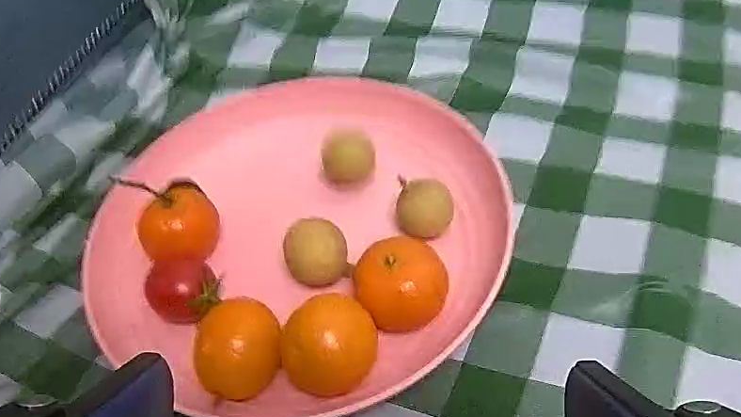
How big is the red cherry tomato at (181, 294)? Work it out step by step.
Actual span ≈ 2.9 cm
Edge pixels: (181, 258), (181, 323)
Span in the image = 323 - 258 = 65 px
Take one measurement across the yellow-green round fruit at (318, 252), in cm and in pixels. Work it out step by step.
Actual span ≈ 2.8 cm
Edge pixels: (283, 252), (347, 252)
Span in the image = 347 - 283 = 64 px
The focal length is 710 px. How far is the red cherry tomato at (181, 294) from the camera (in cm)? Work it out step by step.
Distance = focal length * actual span / span in the image = 710 * 2.9 / 65 = 31.7 cm
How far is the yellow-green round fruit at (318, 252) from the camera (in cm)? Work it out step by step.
Distance = focal length * actual span / span in the image = 710 * 2.8 / 64 = 31.1 cm
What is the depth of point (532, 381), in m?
0.267
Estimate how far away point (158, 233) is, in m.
0.316
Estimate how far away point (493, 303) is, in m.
0.295
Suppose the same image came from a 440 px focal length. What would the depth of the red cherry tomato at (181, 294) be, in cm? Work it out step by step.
Distance = focal length * actual span / span in the image = 440 * 2.9 / 65 = 19.6 cm
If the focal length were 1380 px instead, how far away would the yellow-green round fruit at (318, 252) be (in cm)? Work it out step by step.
Distance = focal length * actual span / span in the image = 1380 * 2.8 / 64 = 60.4 cm
